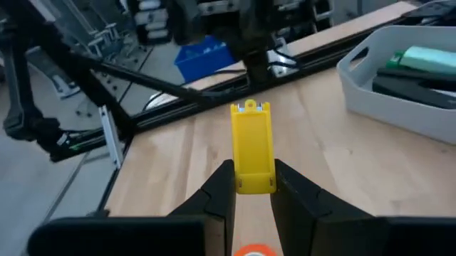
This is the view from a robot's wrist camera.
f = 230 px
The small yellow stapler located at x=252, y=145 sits 9.3 cm from the camera.
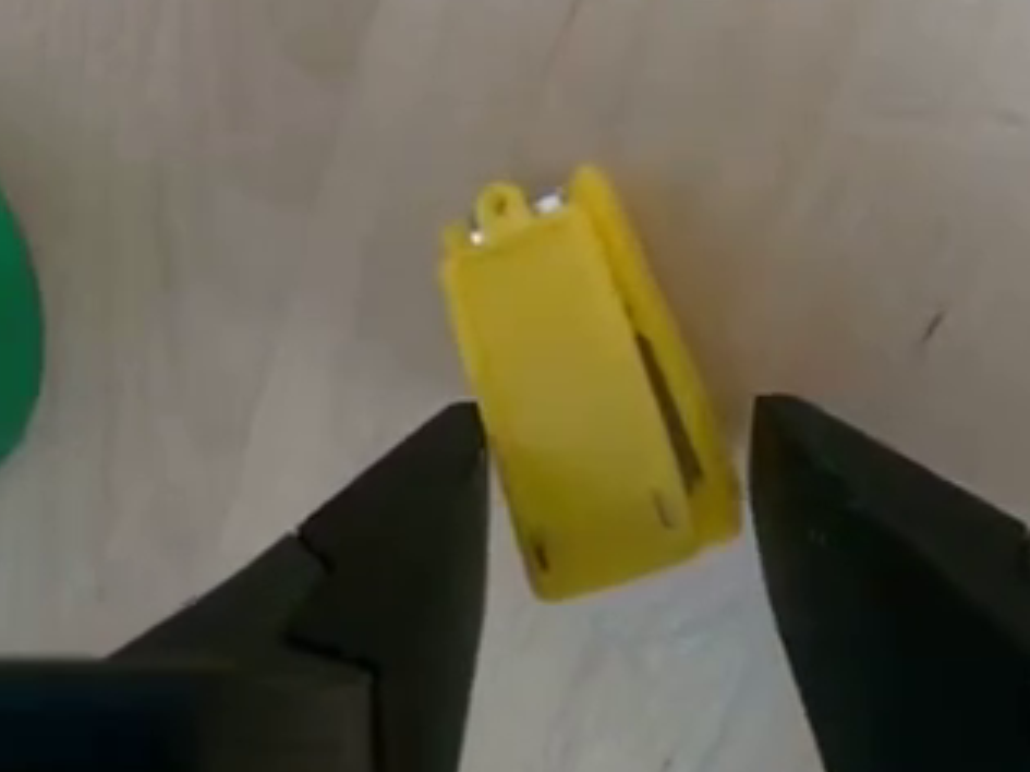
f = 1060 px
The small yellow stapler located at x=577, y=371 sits 9.9 cm from the camera.
